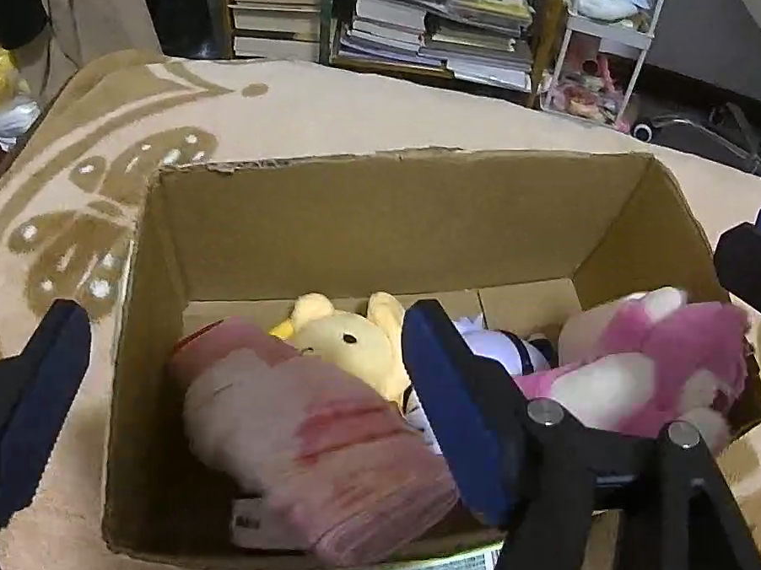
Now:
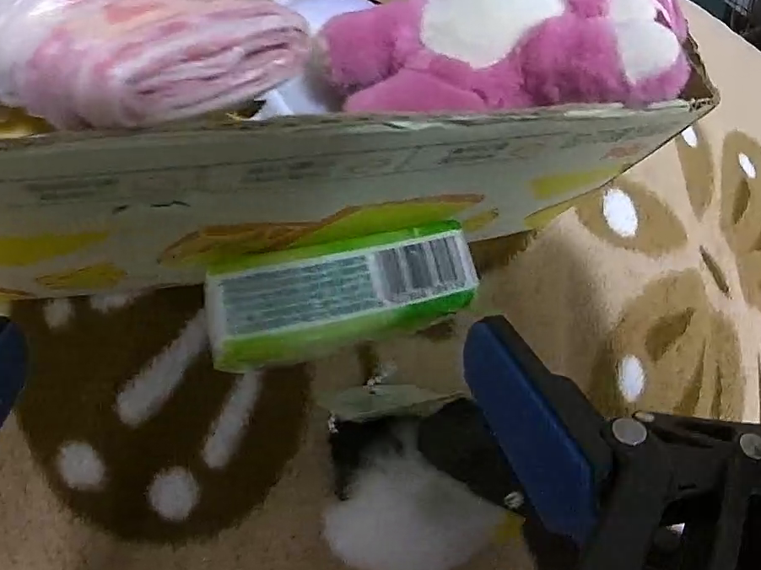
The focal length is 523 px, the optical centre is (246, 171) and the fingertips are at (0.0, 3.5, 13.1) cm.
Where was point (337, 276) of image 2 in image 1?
[463, 569]
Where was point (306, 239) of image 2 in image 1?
[446, 552]
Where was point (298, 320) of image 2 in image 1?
out of view
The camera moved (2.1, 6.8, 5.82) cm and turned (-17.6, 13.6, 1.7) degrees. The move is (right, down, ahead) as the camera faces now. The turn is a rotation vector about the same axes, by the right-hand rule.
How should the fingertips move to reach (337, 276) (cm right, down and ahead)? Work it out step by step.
Same point in image 1: (463, 569)
Lens distortion: too large to triangulate
Depth by eye ≈ 13.4 cm
Right of the camera = (x − centre x) × depth / focal length = (337 − 246) × 13.4 / 523 = 2.3 cm
Down from the camera = (y − centre y) × depth / focal length = (276 − 171) × 13.4 / 523 = 2.7 cm
From the fingertips = (right, down, depth) − fingertips = (2.3, 2.7, 13.4) − (0.0, 3.5, 13.1) = (2.3, -0.8, 0.3) cm
Would the fingertips close on that exact spot? maybe
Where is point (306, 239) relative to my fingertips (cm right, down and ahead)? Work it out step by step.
Same point in image 1: (446, 552)
Lens distortion: too large to triangulate
Depth by eye ≈ 13.3 cm
Right of the camera = (x − centre x) × depth / focal length = (306 − 246) × 13.3 / 523 = 1.5 cm
Down from the camera = (y − centre y) × depth / focal length = (239 − 171) × 13.3 / 523 = 1.7 cm
From the fingertips = (right, down, depth) − fingertips = (1.5, 1.7, 13.3) − (0.0, 3.5, 13.1) = (1.5, -1.8, 0.2) cm
Would the fingertips close on that exact spot? maybe
